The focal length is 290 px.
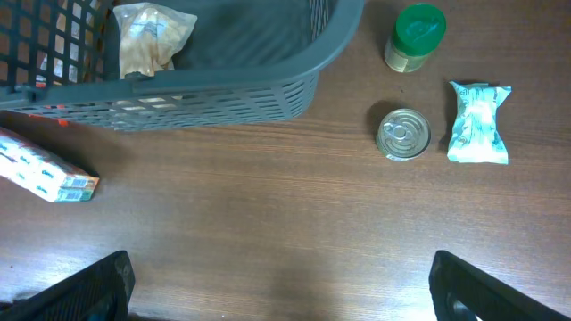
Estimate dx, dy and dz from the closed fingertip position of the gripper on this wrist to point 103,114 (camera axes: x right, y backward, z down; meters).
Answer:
(-0.214, -0.250, -0.089)

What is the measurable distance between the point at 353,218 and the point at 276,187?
0.434 ft

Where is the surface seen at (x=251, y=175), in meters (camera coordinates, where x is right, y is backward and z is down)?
(-0.053, -0.484, 0.026)

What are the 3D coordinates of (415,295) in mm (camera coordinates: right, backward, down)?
(198, -429, 203)

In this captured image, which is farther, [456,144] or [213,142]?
[213,142]

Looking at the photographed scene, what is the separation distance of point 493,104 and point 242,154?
1.282 feet

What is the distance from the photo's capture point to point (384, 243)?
0.44 m

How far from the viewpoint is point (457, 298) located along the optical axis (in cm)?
8.0

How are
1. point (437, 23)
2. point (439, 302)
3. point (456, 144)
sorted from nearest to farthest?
point (439, 302), point (437, 23), point (456, 144)

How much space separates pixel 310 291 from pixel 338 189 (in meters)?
0.16

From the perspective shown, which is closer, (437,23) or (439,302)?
(439,302)

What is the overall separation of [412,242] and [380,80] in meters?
0.26

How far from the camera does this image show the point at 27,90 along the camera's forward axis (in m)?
0.23

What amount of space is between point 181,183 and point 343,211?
0.28 meters

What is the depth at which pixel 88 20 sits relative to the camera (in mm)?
469

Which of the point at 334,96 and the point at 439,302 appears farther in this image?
the point at 334,96

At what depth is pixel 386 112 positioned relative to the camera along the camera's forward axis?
46.8 centimetres

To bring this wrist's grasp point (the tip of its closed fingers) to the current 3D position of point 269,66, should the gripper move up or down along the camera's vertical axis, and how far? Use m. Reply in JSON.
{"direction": "up", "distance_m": 0.102}

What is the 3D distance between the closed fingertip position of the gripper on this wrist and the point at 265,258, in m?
0.39

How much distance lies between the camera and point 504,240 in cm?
42.2

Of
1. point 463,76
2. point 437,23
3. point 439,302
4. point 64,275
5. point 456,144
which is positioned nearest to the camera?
point 439,302

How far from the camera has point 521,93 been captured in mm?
444

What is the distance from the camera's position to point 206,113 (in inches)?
14.88

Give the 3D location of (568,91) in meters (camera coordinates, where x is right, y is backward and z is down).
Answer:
(0.433, -0.436, -0.103)

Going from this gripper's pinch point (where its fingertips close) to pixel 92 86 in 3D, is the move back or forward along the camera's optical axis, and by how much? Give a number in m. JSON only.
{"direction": "forward", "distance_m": 0.137}

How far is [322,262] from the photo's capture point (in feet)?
1.48

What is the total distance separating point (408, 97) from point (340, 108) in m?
0.11
